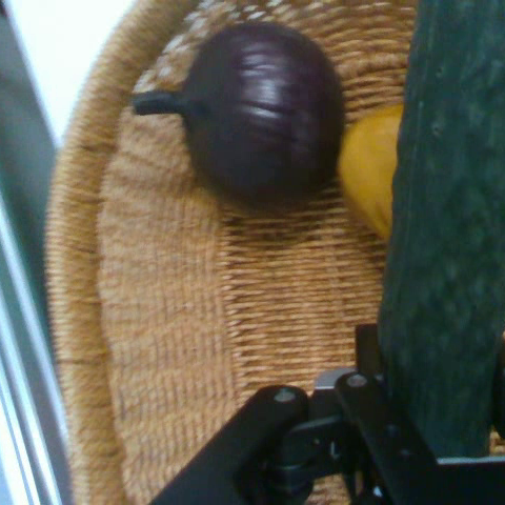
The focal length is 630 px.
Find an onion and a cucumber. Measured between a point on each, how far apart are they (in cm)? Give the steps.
Onion: pixel (256, 110), depth: about 24.9 cm
Cucumber: pixel (472, 210), depth: about 12.8 cm
Gap in the image plane: about 7.1 cm
Depth gap = 24.9 - 12.8 = 12.1 cm
Distance = sqrt(gap in the image plane^2 + depth gap^2) = sqrt(7.1^2 + 12.1^2) = 14.0 cm
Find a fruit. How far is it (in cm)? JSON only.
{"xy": [366, 173], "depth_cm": 24.2}
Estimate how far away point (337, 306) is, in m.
0.300
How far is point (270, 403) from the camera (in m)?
0.134
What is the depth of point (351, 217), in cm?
30.1
